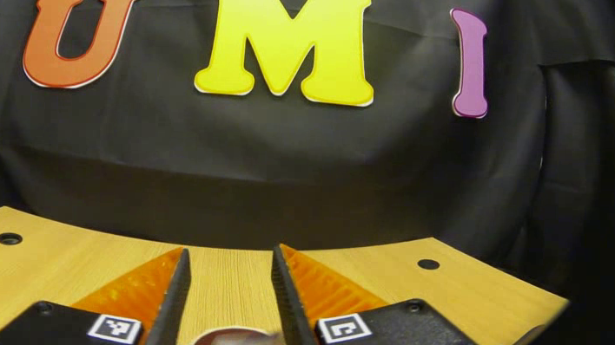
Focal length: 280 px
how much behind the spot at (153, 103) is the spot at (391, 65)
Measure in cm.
10.2 cm
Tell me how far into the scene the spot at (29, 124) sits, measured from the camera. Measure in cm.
36.1 cm
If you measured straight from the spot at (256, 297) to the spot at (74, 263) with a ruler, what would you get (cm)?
29.4 cm
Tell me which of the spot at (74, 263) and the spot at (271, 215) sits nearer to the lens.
The spot at (74, 263)
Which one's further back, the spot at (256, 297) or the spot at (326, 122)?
The spot at (326, 122)
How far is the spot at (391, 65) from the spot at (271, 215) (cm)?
44.5 cm
